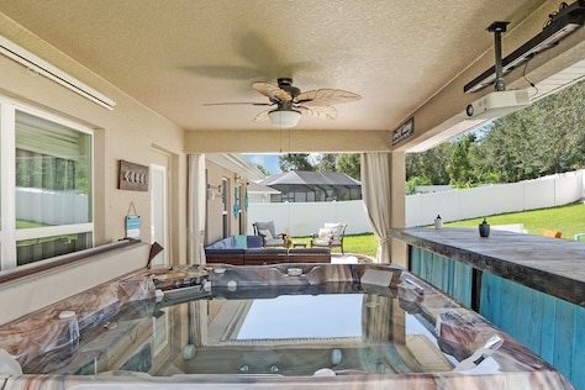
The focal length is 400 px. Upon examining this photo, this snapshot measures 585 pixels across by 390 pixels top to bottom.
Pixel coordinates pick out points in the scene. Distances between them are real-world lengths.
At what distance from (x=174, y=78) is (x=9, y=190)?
5.73 ft

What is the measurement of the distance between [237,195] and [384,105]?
826cm

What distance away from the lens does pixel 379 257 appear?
6775 mm

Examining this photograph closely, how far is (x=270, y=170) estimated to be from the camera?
124ft

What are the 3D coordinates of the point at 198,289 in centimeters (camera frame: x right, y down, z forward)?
(-85, 85, 363)

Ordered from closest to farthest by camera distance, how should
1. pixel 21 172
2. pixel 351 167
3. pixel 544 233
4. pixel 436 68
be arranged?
1. pixel 21 172
2. pixel 436 68
3. pixel 544 233
4. pixel 351 167

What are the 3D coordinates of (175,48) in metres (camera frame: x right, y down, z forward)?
(-0.88, -1.11, 3.11)

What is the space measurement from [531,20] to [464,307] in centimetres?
187

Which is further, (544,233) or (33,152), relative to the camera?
(544,233)

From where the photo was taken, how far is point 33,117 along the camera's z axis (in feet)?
9.98

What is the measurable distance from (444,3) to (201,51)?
1782mm

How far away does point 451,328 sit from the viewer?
2.04 meters

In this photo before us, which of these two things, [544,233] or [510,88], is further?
[544,233]

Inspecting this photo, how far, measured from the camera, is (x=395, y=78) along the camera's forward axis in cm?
381

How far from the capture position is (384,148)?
256 inches

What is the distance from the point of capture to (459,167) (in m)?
22.0

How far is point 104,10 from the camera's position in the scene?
8.18 feet

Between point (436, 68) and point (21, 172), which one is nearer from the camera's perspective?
point (21, 172)

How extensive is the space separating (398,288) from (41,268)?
8.58 ft

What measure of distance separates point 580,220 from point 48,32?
13.4 metres

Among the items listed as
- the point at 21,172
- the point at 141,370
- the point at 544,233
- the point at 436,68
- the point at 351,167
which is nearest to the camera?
the point at 141,370

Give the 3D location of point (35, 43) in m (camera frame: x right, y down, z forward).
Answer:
(-1.82, -1.07, 2.93)

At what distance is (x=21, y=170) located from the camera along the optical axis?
2.86m
